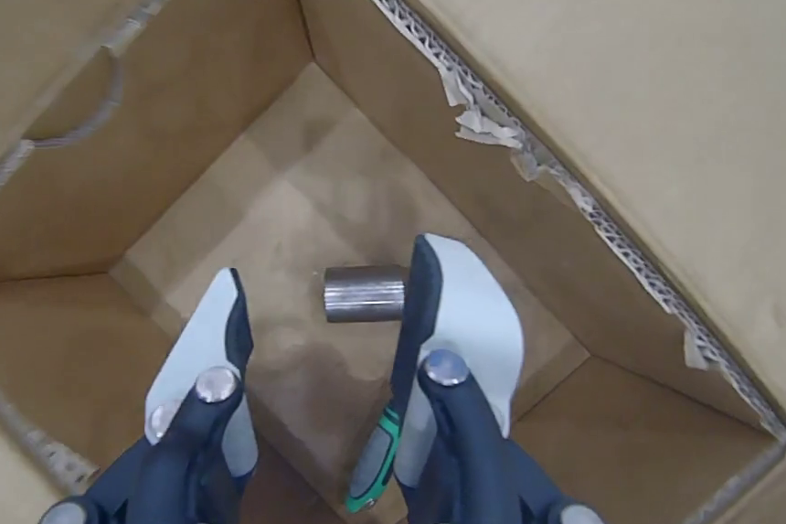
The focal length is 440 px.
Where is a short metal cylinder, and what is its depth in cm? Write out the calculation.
Location: (366, 294)
Endpoints: (365, 266), (366, 322)
Size in the image = sqrt((366 - 365)**2 + (322 - 266)**2) = 56 px
Real size ~ 3.7 cm
Distance = focal length * real size / size in the image = 440 * 3.7 / 56 = 29.1 cm
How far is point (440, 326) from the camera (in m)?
0.090
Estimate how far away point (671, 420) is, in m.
0.212
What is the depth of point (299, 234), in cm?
31.9
